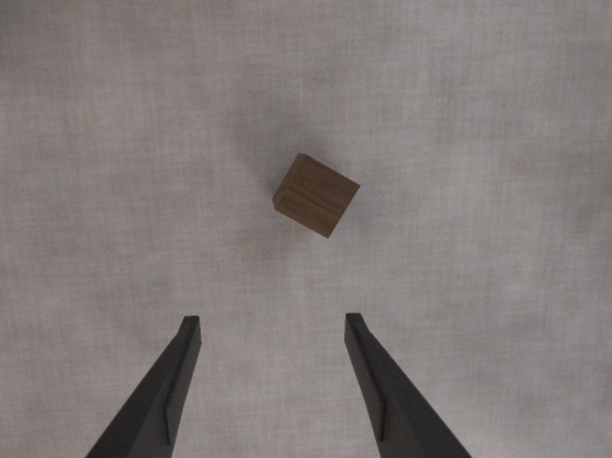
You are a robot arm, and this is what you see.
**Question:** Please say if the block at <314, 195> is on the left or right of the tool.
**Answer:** Right

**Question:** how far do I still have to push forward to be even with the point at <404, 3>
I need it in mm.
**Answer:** 73 mm

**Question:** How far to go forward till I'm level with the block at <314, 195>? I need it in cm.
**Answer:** 3.9 cm

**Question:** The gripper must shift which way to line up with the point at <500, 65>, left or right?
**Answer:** Right

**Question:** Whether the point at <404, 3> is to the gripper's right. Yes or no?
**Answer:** Yes

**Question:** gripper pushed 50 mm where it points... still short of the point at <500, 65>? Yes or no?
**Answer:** Yes

